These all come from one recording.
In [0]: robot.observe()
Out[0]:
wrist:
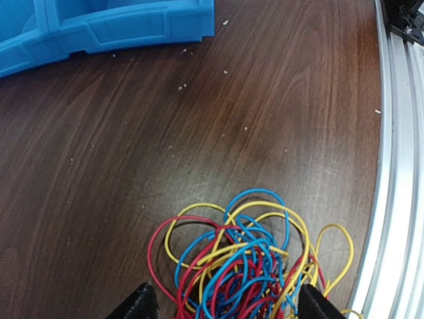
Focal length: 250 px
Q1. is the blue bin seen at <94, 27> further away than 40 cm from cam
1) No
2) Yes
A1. 1)

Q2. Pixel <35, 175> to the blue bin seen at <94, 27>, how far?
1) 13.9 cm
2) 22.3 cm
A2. 1)

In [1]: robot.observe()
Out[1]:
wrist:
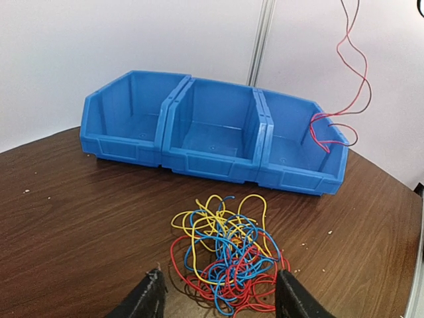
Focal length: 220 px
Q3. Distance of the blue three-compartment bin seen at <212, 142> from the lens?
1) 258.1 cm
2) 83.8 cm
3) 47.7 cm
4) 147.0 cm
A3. 3)

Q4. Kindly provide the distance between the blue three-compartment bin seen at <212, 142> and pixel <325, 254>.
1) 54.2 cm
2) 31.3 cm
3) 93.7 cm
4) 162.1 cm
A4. 2)

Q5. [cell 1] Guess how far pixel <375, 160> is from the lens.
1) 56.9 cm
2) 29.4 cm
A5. 1)

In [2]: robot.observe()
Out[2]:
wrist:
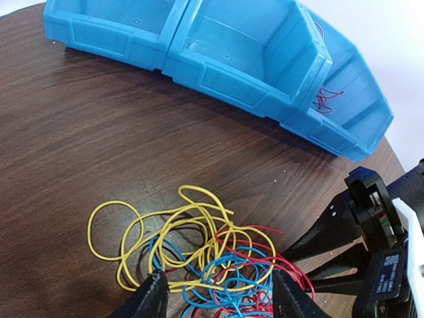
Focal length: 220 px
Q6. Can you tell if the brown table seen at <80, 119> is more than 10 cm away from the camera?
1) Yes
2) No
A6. 1)

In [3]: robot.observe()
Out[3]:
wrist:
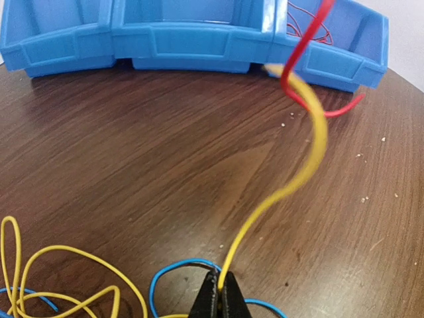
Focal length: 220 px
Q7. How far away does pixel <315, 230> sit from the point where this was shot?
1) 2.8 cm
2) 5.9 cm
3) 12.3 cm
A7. 3)

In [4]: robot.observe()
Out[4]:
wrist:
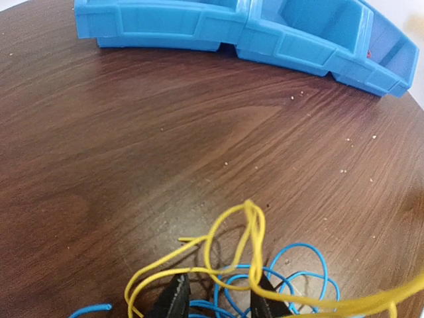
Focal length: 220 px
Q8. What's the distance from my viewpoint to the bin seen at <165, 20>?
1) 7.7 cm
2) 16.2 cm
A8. 2)

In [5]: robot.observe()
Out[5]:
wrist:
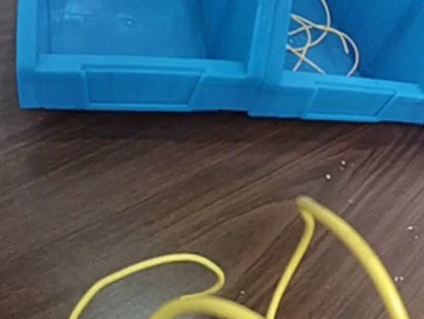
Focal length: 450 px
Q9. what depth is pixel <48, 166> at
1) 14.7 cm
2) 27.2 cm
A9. 2)

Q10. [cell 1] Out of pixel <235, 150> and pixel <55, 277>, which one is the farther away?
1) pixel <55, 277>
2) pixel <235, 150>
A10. 2)

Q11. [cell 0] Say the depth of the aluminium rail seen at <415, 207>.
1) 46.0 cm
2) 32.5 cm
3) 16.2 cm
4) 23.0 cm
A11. 3)

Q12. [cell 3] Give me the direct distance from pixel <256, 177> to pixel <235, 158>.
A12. 2.0 cm

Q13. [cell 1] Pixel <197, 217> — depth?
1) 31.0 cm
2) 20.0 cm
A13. 1)

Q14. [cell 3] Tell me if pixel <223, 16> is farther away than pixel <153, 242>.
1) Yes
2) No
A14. 1)

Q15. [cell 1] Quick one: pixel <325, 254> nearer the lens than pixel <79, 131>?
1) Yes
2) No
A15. 1)

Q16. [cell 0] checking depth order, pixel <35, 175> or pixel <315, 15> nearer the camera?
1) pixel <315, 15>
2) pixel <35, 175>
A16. 2)

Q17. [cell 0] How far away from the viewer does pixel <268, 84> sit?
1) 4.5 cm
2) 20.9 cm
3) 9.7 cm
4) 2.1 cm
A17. 2)

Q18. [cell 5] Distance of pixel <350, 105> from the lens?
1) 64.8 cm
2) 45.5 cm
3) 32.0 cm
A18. 3)

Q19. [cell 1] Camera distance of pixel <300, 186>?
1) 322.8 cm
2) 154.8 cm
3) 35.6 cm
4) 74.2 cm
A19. 3)

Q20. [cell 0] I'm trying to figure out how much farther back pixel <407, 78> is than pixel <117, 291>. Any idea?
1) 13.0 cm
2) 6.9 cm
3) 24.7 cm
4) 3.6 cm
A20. 2)

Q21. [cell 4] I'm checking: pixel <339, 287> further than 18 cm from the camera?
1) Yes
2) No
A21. 2)

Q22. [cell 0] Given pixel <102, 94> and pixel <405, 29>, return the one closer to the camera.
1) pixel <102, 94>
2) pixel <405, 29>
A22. 1)

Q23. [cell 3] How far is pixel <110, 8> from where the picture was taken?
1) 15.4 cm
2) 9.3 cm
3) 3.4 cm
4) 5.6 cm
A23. 1)

